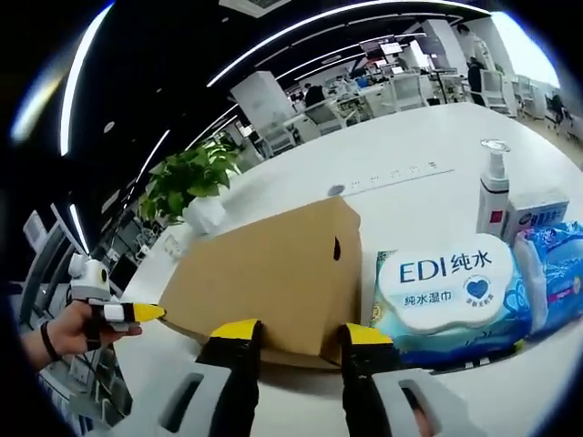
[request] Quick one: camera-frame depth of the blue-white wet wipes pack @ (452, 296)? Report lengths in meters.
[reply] 0.090
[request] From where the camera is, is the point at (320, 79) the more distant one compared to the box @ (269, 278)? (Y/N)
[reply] Y
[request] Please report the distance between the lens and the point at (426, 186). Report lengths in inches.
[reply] 10.5
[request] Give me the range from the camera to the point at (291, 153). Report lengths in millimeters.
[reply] 876
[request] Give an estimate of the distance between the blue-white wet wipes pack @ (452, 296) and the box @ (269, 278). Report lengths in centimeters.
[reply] 12.9
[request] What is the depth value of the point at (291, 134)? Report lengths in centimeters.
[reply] 287.7
